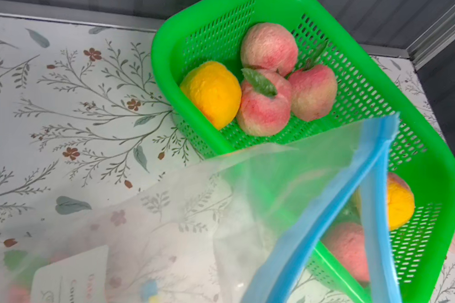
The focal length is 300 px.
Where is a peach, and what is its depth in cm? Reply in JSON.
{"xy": [270, 50], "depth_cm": 37.4}
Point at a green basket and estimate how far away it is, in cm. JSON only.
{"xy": [201, 35], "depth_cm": 33.1}
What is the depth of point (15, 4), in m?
0.345
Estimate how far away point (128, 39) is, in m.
0.389
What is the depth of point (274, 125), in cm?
35.3
